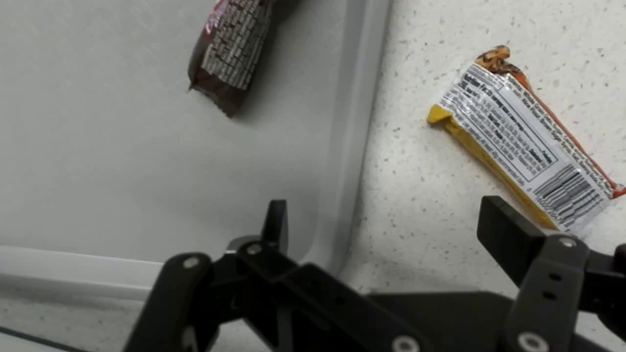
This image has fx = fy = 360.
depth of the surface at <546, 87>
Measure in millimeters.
198 mm
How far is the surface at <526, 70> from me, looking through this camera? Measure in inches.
7.7 in
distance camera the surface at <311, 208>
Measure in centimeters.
22.3 cm
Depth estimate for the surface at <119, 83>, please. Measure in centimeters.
20.1 cm
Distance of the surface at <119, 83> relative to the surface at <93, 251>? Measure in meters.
0.116 m
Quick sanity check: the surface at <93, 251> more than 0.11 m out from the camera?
Yes
